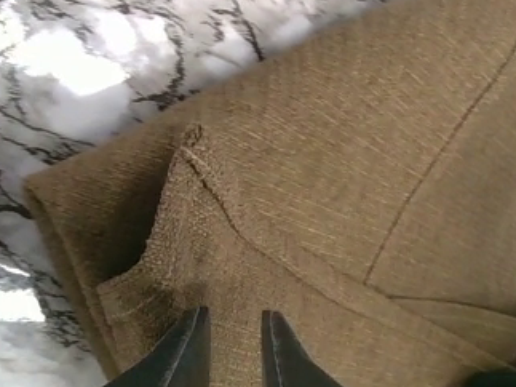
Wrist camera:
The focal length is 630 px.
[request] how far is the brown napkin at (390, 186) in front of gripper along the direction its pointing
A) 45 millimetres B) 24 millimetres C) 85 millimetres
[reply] C
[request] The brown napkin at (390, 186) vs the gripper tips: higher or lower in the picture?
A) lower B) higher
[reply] B
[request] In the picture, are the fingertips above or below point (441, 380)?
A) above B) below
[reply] A
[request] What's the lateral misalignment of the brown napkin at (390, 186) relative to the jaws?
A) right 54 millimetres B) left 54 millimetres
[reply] A
